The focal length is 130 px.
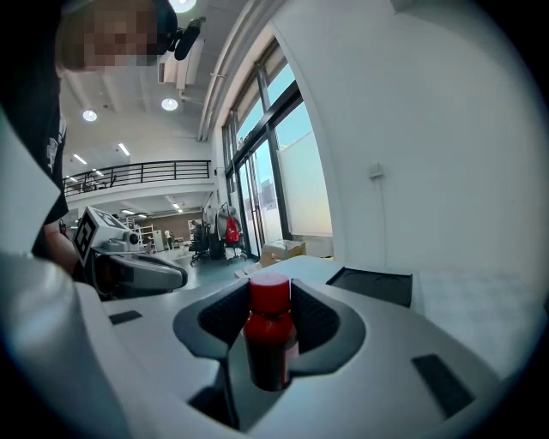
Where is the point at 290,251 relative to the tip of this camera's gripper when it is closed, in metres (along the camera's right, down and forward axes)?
(0.194, 0.305, 1.201)

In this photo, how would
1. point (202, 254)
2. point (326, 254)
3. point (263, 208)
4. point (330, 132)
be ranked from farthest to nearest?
point (202, 254), point (263, 208), point (326, 254), point (330, 132)

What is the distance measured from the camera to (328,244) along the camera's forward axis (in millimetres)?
1653

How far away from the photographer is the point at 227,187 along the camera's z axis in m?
4.120

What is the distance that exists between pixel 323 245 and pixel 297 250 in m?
0.563

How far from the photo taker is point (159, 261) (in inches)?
6.03

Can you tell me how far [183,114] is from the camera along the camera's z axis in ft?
12.101

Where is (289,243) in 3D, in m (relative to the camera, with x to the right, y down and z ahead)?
(0.204, 0.318, 1.507)

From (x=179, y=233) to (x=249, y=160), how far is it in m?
4.014

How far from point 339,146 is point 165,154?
18.728ft

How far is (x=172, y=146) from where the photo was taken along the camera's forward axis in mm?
3891

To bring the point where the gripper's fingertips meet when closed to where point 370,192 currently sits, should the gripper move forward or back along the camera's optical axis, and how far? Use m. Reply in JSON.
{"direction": "forward", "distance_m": 0.599}

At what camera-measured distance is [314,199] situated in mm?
1500

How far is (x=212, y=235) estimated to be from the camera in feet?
12.398

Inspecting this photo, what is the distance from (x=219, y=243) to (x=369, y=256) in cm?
368.9

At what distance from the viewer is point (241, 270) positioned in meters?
1.469

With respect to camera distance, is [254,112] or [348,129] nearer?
[348,129]

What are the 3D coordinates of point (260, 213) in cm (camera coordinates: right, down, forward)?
(-24.5, -8.4, 263.3)

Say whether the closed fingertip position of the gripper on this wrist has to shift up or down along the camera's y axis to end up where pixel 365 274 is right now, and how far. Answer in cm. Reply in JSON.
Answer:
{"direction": "down", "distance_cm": 14.1}

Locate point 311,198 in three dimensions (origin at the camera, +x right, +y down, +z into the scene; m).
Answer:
(0.481, -0.228, 1.531)

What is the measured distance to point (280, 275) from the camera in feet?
0.321

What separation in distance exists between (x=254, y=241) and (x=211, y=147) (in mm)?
4077

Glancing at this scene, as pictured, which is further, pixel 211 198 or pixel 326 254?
pixel 211 198

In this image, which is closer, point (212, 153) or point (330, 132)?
point (330, 132)

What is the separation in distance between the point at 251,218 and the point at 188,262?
8.623ft

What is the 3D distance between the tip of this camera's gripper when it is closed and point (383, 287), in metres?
0.383

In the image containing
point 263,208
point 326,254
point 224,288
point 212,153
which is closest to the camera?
point 224,288
